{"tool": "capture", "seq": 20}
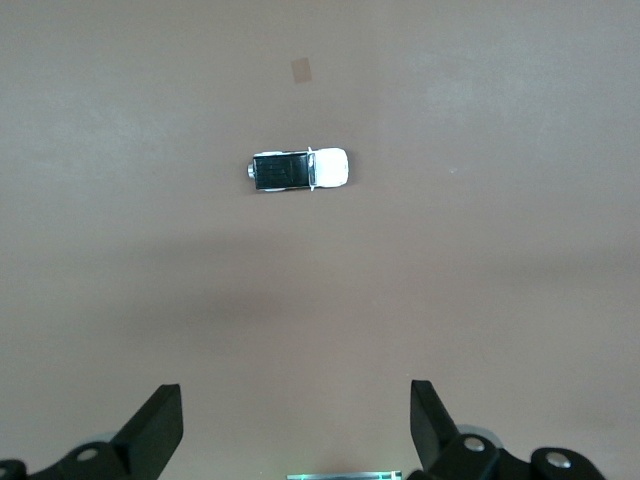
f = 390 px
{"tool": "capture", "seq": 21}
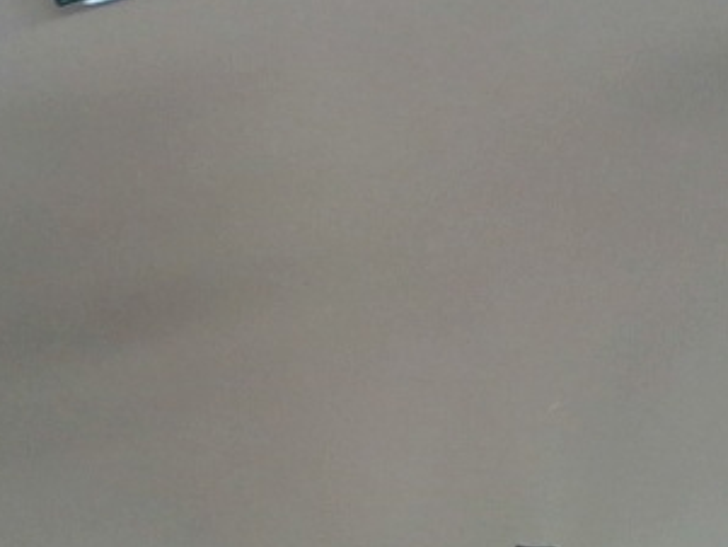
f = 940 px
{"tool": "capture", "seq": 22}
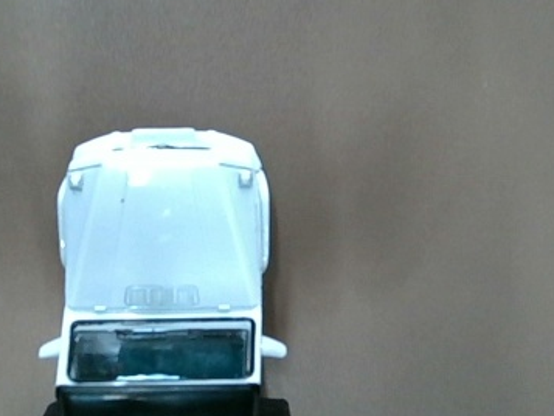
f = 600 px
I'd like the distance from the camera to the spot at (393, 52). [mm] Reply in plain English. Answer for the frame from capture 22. About 162 millimeters from the camera.
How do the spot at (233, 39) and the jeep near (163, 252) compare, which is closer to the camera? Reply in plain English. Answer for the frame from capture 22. Pretty sure it's the jeep near (163, 252).
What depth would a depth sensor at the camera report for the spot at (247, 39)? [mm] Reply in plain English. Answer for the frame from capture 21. Maybe 474 millimeters.
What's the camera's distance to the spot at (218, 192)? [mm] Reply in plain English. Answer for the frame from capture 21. 506 millimeters, roughly.
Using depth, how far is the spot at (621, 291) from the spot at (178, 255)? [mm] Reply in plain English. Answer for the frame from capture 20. Somewhere around 652 millimeters.
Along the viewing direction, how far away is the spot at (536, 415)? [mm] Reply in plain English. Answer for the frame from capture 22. Maybe 188 millimeters.
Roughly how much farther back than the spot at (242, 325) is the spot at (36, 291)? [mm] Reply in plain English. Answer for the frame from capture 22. The spot at (36, 291) is 29 millimeters farther back.
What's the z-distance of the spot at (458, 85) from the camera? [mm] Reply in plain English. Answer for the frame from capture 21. I'd say 493 millimeters.
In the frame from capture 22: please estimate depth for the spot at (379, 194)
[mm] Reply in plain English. Estimated at 169 millimeters.
